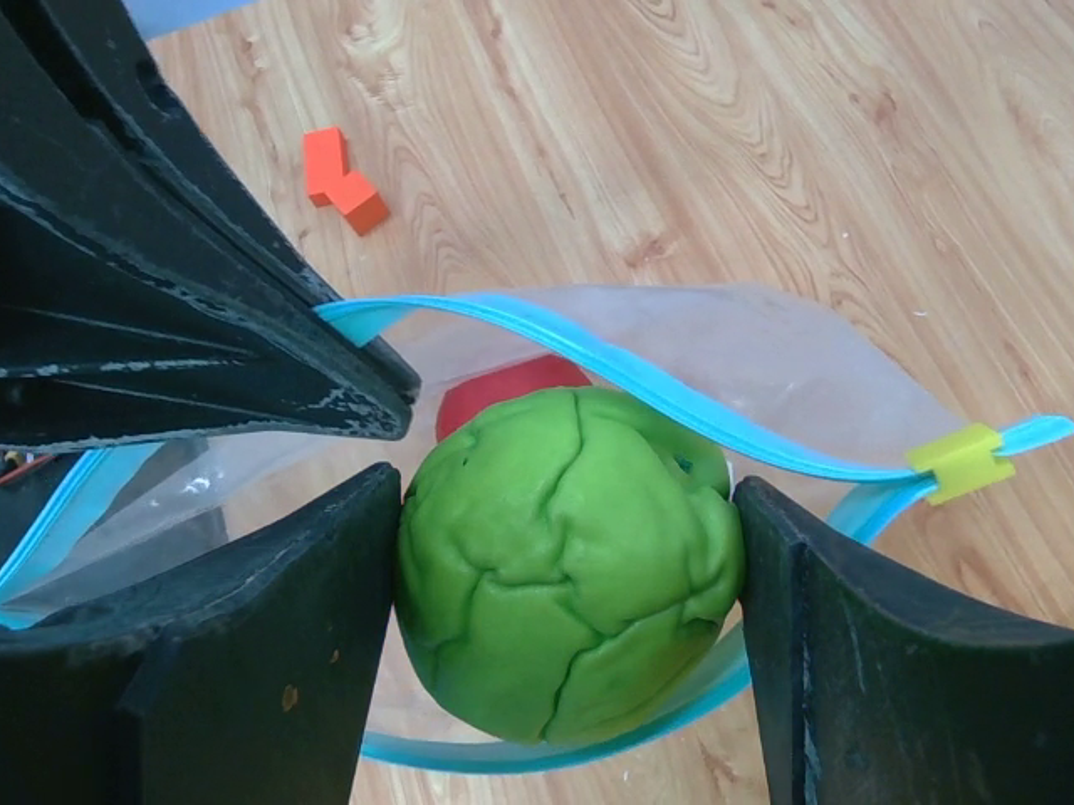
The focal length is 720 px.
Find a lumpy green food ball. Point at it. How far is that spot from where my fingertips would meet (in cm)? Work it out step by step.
Where the fingertips would meet: at (566, 485), depth: about 14.9 cm
Lumpy green food ball: at (569, 579), depth: about 11.3 cm
Forward = object depth - fingertip depth = 11.3 - 14.9 = -3.6 cm
Right of the fingertips: about 0.2 cm
Down from the fingertips: about 1.0 cm
Straight-line distance = sqrt(forward^2 + right^2 + down^2) = sqrt((-3.6)^2 + 0.2^2 + 1.0^2) = 3.7 cm
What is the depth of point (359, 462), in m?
0.406
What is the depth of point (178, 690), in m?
0.071
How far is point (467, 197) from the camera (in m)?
0.460
